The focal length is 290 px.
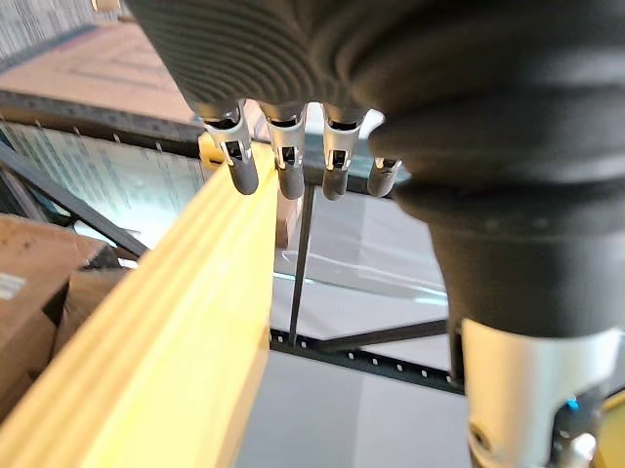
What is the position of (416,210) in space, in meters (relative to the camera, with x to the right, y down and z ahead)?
(0.020, -0.007, 0.060)

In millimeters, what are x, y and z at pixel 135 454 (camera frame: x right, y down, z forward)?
(-98, 111, 156)

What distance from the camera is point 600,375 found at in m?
0.04

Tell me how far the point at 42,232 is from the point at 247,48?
0.52 meters

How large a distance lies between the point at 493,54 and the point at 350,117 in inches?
3.06

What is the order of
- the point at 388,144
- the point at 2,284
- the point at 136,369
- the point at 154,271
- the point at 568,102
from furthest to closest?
the point at 2,284
the point at 154,271
the point at 136,369
the point at 388,144
the point at 568,102

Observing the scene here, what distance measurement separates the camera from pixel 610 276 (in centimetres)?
4.2

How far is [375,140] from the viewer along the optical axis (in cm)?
6.6

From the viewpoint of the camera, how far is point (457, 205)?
0.165ft

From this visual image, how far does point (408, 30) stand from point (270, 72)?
0.121ft

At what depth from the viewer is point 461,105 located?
0.05 m

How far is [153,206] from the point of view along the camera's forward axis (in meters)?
0.67

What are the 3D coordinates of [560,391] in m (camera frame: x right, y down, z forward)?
(0.038, 0.023, 0.047)

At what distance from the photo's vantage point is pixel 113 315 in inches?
6.78

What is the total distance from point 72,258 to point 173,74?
435 millimetres

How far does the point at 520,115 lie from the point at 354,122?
0.283 feet

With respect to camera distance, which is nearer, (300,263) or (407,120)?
(407,120)

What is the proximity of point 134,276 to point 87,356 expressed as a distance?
0.06 metres

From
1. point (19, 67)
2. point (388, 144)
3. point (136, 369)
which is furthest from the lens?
point (19, 67)

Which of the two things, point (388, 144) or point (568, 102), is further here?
point (388, 144)

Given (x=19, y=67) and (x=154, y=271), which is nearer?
(x=154, y=271)

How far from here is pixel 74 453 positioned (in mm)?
126

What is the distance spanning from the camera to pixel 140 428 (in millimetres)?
156
